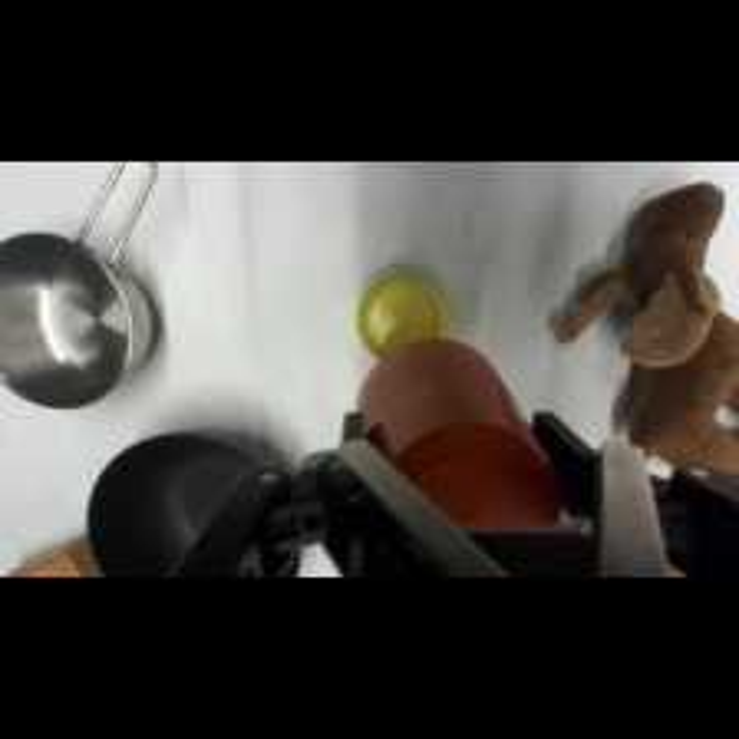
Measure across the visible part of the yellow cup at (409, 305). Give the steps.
True size ≈ 5.7 cm
Edge pixels: (359, 321), (447, 293)
Apparent size = sqrt((447 - 359)^2 + (321 - 293)^2) = 92 px
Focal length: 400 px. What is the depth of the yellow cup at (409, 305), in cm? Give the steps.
Depth = focal length * true size / apparent size = 400 * 5.7 / 92 = 24.8 cm
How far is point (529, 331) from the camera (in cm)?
32.2
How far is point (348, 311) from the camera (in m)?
0.331
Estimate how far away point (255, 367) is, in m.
0.347
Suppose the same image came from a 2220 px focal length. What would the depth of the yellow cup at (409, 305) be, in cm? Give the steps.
Depth = focal length * true size / apparent size = 2220 * 5.7 / 92 = 137.5 cm
